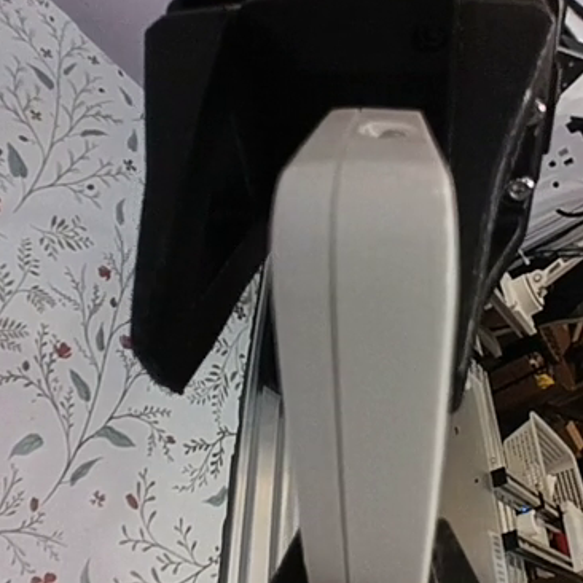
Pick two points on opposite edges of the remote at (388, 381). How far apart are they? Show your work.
Physical size ≈ 1.6 cm
Edge pixels: (279, 381), (449, 381)
Apparent size = 449 - 279 = 170 px
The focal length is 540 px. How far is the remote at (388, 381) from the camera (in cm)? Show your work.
Distance from the camera = focal length × physical size / apparent size = 540 × 1.6 / 170 = 5.1 cm
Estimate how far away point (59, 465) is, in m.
0.28
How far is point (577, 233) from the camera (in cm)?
74.2
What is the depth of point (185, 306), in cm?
8.7
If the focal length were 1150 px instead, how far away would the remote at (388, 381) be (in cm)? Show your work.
Distance from the camera = focal length × physical size / apparent size = 1150 × 1.6 / 170 = 10.8 cm
